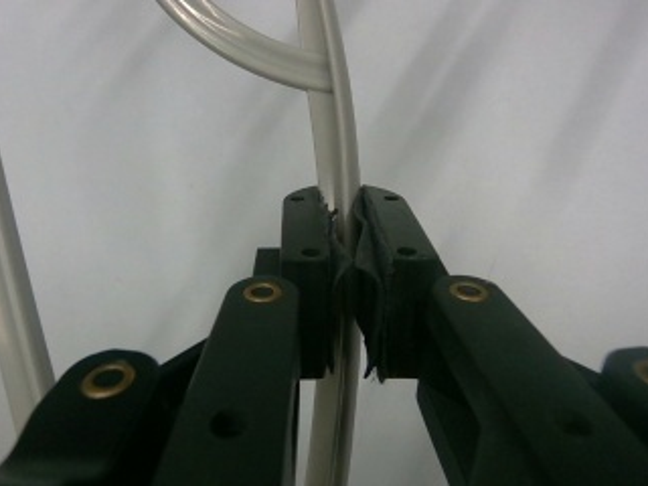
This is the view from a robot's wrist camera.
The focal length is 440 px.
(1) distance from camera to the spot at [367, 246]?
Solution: Looks like 0.099 metres.
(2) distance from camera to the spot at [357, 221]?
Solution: Looks like 0.111 metres.
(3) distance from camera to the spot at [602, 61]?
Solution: Looks like 0.177 metres.
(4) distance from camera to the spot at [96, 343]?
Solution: Looks like 0.157 metres.
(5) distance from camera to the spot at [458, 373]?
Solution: Looks like 0.067 metres.
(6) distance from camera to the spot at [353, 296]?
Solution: Looks like 0.097 metres.
